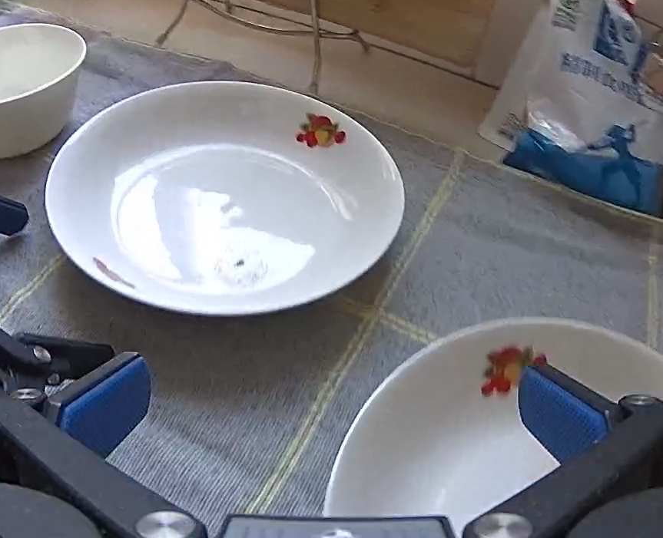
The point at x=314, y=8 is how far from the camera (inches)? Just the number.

15.0

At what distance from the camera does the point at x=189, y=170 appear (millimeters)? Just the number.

317

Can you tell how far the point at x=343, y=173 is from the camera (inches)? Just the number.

12.4

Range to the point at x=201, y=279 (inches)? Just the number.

10.4

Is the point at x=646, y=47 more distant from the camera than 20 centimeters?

Yep.

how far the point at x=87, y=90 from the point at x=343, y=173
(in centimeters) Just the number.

20.1

